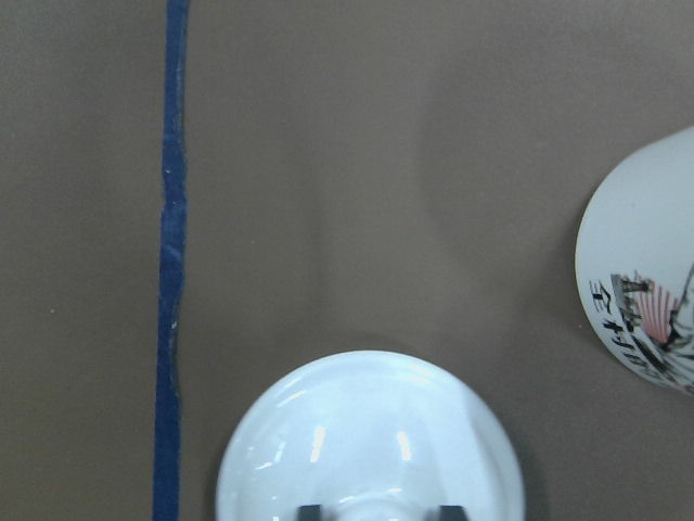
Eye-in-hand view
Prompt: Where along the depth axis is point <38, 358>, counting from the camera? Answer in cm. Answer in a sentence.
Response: The camera is separated from point <38, 358> by 18.8 cm.

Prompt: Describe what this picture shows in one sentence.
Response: A shiny round white dish-like object and a white printed cup-like object sit on a brownish-grey surface with a blue strip running down the left side.

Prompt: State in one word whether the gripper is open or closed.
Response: Open

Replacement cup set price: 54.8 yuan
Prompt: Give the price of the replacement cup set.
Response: 54.8 yuan

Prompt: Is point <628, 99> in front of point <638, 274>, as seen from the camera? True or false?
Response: false

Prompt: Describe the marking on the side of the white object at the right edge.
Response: Black Chinese characters and a printed picture

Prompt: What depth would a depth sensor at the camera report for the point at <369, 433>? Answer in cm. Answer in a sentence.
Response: The point at <369, 433> sits 17.9 cm from the camera.

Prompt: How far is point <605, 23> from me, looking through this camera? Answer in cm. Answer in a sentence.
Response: Relative to the camera, point <605, 23> sits at a depth of 19.6 cm.

